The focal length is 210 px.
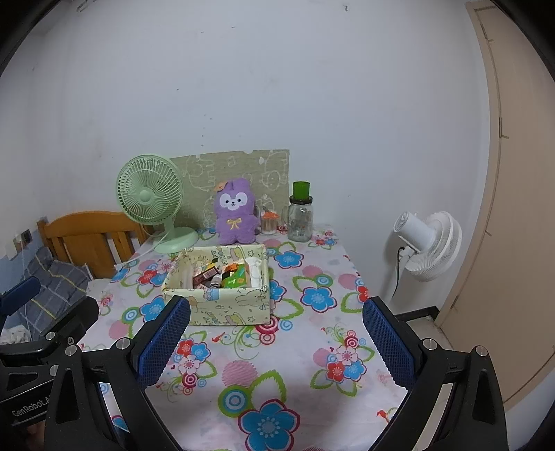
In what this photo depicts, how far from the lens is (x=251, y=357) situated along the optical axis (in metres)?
0.33

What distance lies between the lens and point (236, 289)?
344 millimetres

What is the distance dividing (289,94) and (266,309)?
65.5 cm

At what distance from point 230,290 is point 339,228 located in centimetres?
60.3

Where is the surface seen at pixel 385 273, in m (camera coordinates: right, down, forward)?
(0.542, 0.178, 0.952)

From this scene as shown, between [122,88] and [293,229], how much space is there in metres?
0.88

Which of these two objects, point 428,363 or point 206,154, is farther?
point 206,154

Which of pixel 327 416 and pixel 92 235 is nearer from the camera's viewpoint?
pixel 327 416

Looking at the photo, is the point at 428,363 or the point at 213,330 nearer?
the point at 428,363

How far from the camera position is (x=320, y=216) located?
80.9cm

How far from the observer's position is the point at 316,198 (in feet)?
2.55

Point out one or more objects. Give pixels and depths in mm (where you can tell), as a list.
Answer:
- green desk fan (152, 201): 523 mm
- purple plush toy (235, 218): 665 mm
- green lid (301, 190): 630 mm
- pale fabric box (218, 286)
- white floor fan (428, 248): 646 mm
- flowered table (312, 333): 373 mm

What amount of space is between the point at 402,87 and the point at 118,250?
140.7 centimetres

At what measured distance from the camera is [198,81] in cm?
55.7

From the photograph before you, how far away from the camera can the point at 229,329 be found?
0.38 m

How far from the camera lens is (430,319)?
1.15 meters

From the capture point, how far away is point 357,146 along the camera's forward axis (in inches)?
27.17

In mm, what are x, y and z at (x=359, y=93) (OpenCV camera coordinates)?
(300, -515, 595)
